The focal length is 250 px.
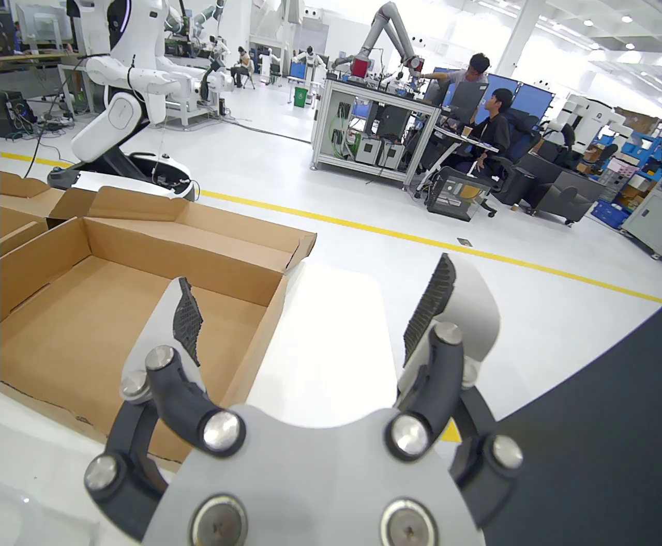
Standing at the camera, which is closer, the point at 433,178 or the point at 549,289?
the point at 549,289

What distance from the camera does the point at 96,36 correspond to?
862 mm

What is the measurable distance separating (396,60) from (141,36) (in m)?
3.46

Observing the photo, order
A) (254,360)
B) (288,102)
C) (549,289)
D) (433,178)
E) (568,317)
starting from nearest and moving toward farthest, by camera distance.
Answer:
1. (254,360)
2. (568,317)
3. (549,289)
4. (433,178)
5. (288,102)

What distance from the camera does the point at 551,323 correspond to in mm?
1654

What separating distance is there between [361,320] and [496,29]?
7.08 metres

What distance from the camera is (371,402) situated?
0.28m

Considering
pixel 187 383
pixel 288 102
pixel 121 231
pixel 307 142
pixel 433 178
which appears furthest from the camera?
pixel 288 102

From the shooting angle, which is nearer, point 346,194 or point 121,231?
point 121,231

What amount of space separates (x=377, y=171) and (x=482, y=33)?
180.43 inches

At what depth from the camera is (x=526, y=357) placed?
139.3cm

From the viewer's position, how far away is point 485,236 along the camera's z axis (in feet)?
8.34

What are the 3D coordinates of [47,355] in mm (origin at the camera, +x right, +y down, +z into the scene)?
(-296, 98, 256)

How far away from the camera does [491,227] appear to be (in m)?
2.73

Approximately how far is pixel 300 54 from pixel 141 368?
6.08 m

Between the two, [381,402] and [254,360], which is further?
[381,402]

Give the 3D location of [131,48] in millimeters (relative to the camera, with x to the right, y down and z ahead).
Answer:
(-794, -929, 980)

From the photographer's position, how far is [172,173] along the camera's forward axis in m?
1.57

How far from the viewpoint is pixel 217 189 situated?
2190 millimetres

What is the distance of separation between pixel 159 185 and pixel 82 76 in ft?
11.10

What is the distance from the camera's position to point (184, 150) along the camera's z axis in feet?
8.87

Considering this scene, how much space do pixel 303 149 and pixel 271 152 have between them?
1.855ft

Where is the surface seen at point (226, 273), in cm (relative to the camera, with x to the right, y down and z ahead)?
(-12.7, 1.1, 34.3)
